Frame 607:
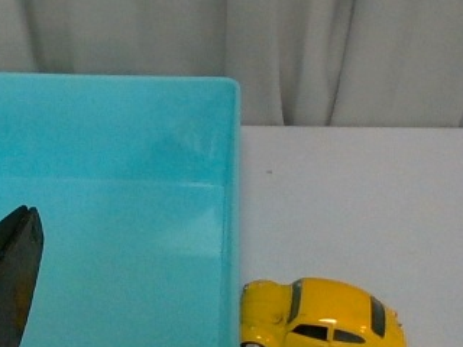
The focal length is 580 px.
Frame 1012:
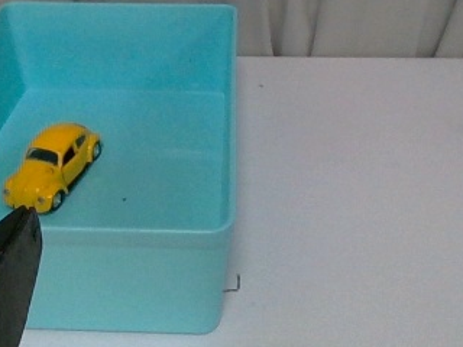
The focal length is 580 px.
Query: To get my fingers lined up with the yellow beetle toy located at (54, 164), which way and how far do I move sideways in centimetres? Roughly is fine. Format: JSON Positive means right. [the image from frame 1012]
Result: {"right_cm": -13}
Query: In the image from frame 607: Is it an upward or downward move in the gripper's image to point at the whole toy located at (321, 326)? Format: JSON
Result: {"answer": "down"}
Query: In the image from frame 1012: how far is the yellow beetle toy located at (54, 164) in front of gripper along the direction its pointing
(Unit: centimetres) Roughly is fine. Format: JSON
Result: {"answer_cm": 28}
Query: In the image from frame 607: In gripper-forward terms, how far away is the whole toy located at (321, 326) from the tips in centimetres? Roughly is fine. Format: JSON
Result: {"answer_cm": 14}
